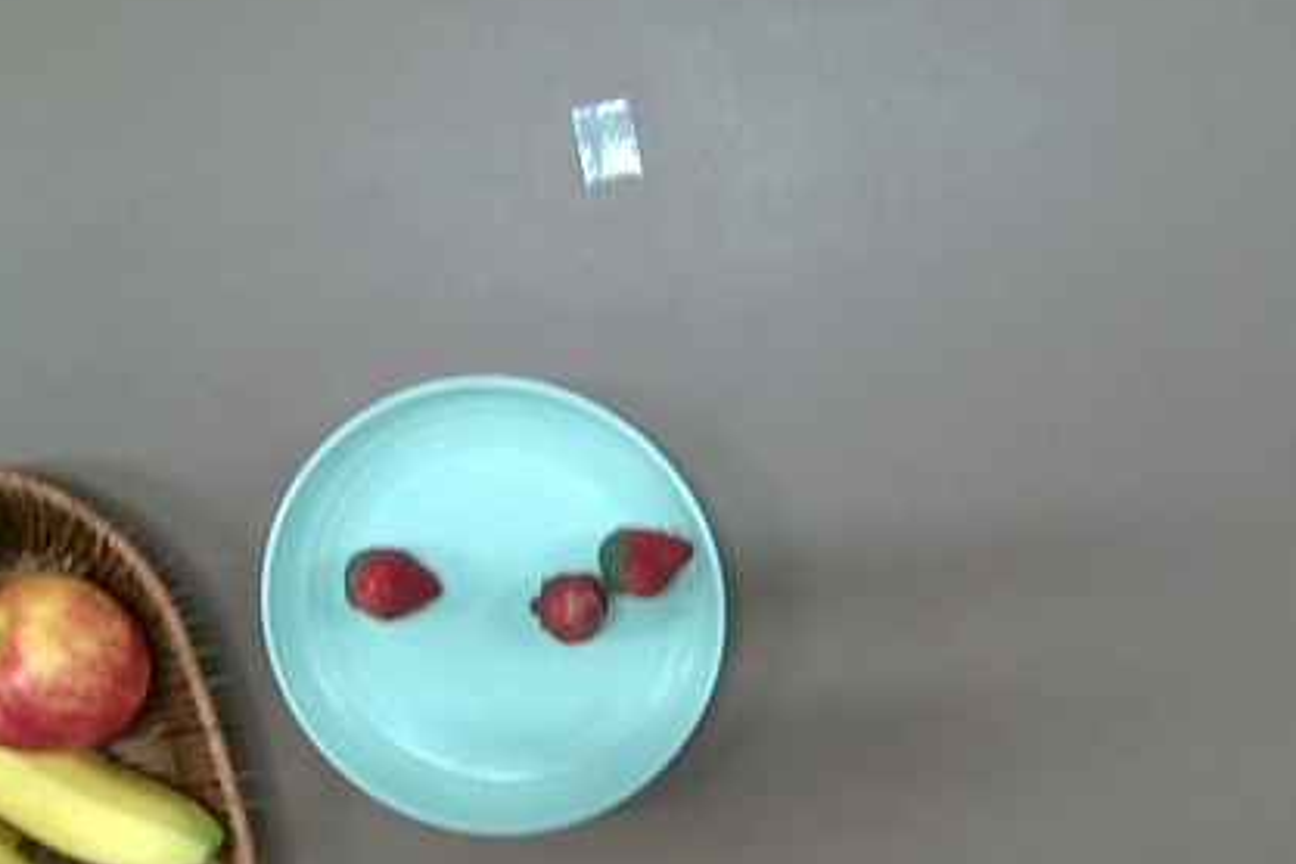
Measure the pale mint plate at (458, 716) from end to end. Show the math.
Actual size ~ 19.7 cm
Opposite edges: (262, 606), (725, 606)
Apparent size = 725 - 262 = 463 px
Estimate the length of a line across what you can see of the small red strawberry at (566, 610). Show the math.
Actual size ~ 3.1 cm
Opposite edges: (546, 630), (599, 578)
Apparent size = sqrt((599 - 546)**2 + (630 - 578)**2) = 74 px
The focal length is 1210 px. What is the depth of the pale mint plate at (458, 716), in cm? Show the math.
Distance = focal length * actual size / apparent size = 1210 * 19.7 / 463 = 51.5 cm
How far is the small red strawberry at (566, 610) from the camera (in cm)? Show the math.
Distance = focal length * actual size / apparent size = 1210 * 3.1 / 74 = 50.7 cm
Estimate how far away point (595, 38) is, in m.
0.49
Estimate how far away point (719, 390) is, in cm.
51.1
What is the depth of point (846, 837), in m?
0.55
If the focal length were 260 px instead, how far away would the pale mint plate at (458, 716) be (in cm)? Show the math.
Distance = focal length * actual size / apparent size = 260 * 19.7 / 463 = 11.1 cm
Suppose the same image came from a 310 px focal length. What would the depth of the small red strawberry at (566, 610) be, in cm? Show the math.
Distance = focal length * actual size / apparent size = 310 * 3.1 / 74 = 13.0 cm
